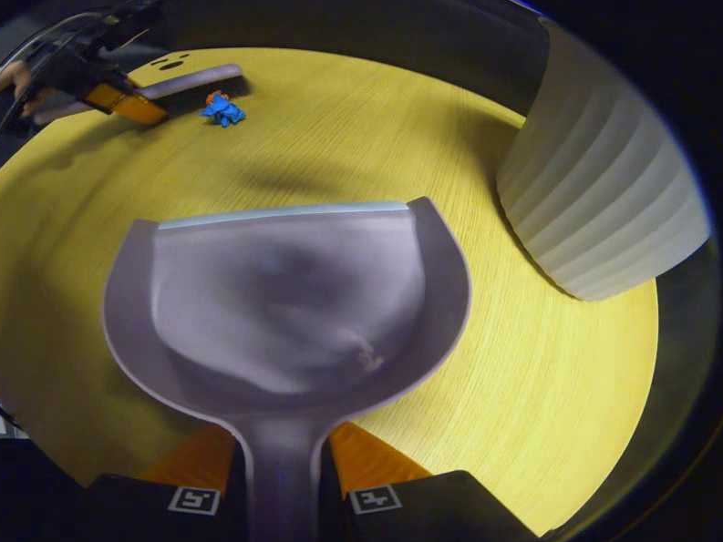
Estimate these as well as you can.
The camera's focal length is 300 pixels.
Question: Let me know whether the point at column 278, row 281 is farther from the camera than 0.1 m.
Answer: Yes.

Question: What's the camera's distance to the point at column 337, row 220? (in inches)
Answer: Along the camera's viewing axis, the point at column 337, row 220 is 7.1 in out.

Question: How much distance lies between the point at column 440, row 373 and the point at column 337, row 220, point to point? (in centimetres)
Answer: The distance of the point at column 440, row 373 from the point at column 337, row 220 is about 12.5 cm.

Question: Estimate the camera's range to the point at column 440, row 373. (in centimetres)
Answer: The point at column 440, row 373 sits 16.7 cm from the camera.

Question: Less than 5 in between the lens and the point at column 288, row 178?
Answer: No.

